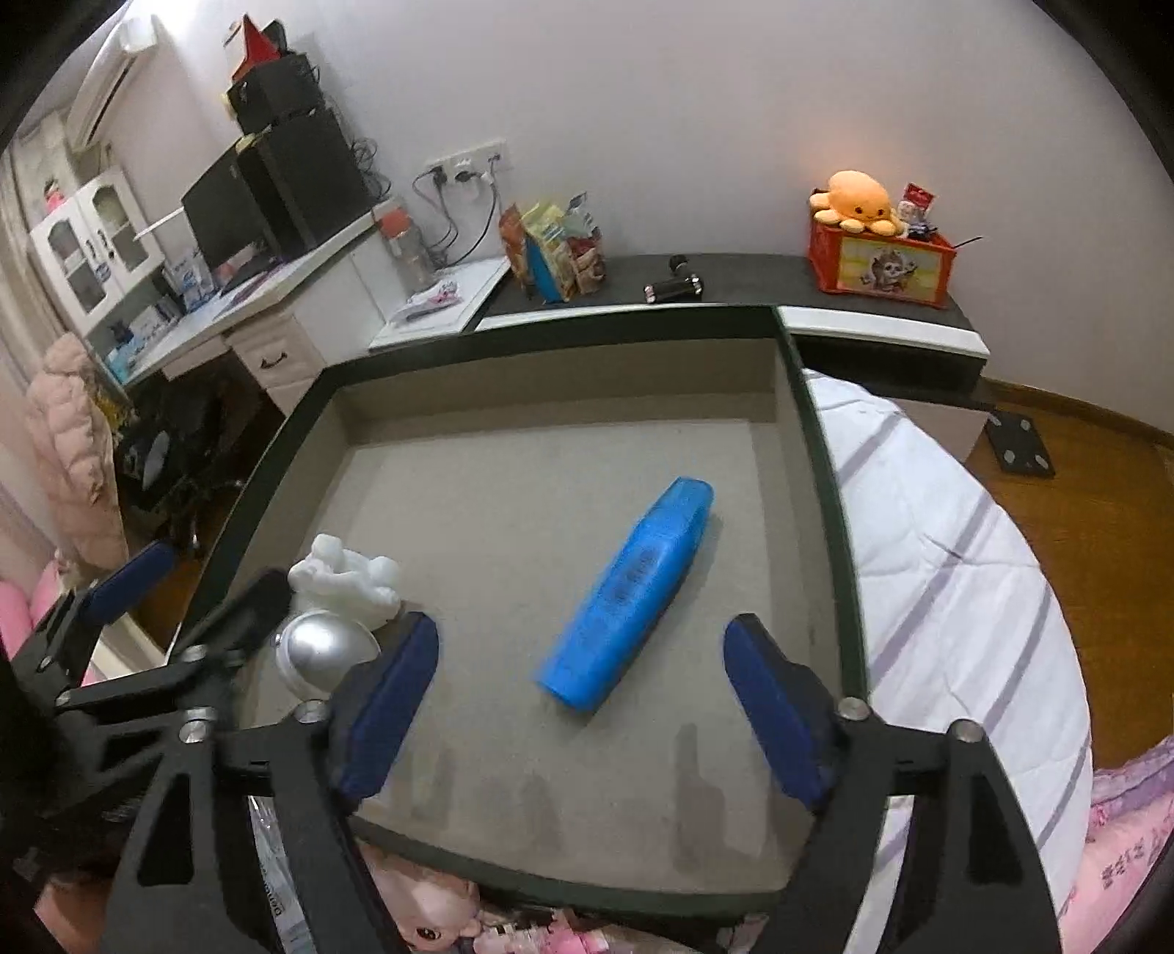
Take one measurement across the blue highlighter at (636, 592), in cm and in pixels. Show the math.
Physical size ≈ 2.6 cm
Edges: (604, 572), (662, 610)
Size in the image = √((662 - 604)² + (610 - 572)²) = 69 px
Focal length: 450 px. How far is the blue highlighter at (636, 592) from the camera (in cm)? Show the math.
Distance = focal length · physical size / size in the image = 450 · 2.6 / 69 = 17.0 cm
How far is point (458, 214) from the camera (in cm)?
104.5
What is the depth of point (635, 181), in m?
0.898
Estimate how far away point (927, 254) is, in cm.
63.4
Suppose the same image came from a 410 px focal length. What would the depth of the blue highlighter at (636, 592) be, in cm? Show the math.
Distance = focal length · physical size / size in the image = 410 · 2.6 / 69 = 15.4 cm
